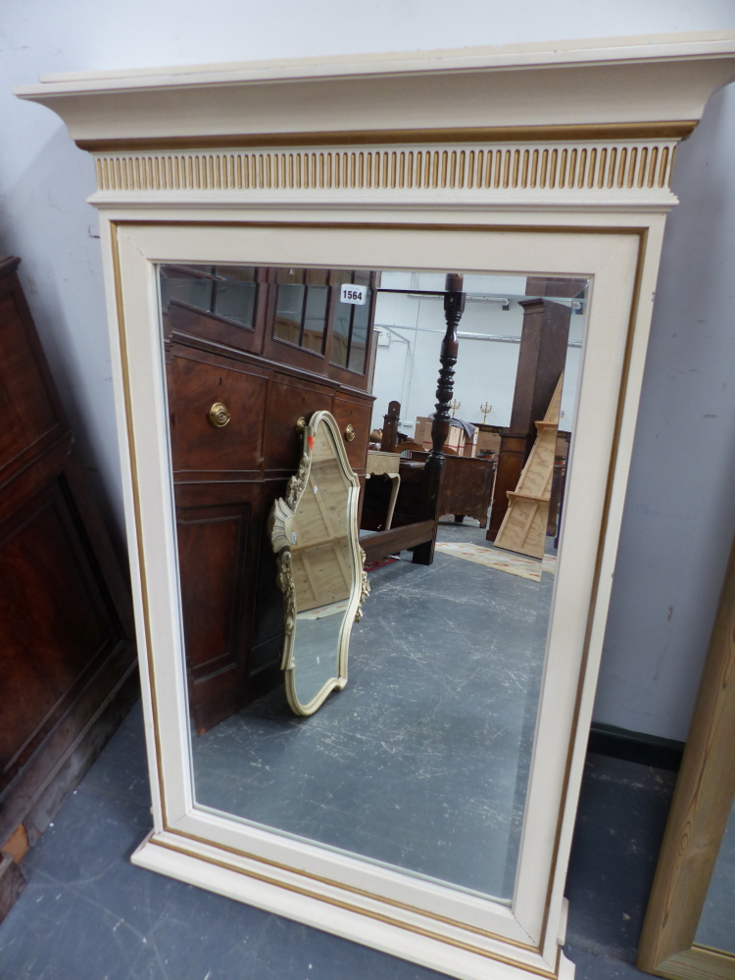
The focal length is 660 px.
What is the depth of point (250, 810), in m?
1.193
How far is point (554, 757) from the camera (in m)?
0.973
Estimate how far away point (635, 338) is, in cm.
83.8
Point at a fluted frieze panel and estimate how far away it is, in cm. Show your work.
Position in the image: (397, 167)
Edges: (99, 171), (671, 163)
Apparent size = √((671 - 99)² + (171 - 163)²) = 572 px
Physical size ≈ 75.0 cm
Distance from the camera = focal length × physical size / apparent size = 660 × 75.0 / 572 = 86.5 cm
